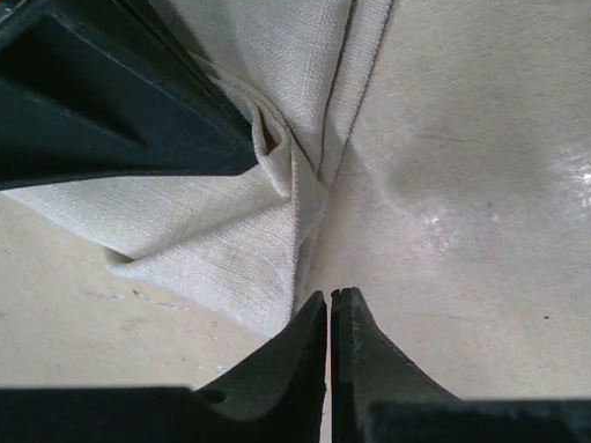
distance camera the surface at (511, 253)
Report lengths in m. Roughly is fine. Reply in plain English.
Relative to the camera, the surface at (511, 253) sits at a depth of 0.16 m.

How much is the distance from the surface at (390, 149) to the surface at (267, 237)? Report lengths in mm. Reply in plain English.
The actual distance between the surface at (390, 149) and the surface at (267, 237) is close to 51 mm.

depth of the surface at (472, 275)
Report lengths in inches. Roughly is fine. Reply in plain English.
The surface at (472, 275) is at a depth of 7 in.

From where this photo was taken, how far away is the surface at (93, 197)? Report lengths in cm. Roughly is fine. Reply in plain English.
The range from the camera to the surface at (93, 197) is 20 cm.

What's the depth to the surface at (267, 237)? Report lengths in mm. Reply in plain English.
Seen from the camera, the surface at (267, 237) lies at a depth of 172 mm.

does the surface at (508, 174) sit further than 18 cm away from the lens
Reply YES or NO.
NO.

